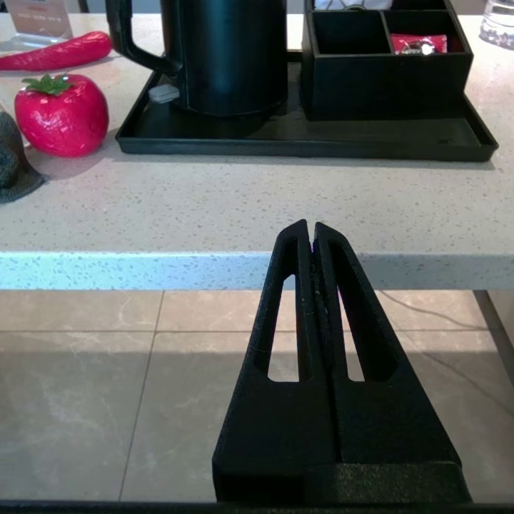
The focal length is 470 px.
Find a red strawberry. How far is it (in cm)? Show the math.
Location: (59, 104)
Edge pixels: (61, 75), (61, 155)
Size in the image = 155 − 75 = 80 px
Physical size ≈ 7.0 cm
Depth = focal length × physical size / size in the image = 470 × 7.0 / 80 = 41.1 cm
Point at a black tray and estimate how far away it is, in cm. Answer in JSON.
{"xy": [446, 134], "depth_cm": 48.2}
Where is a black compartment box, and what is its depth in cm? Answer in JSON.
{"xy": [364, 83], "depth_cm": 49.3}
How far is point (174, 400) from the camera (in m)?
1.296
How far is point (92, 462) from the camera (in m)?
1.174
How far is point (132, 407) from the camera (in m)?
1.281
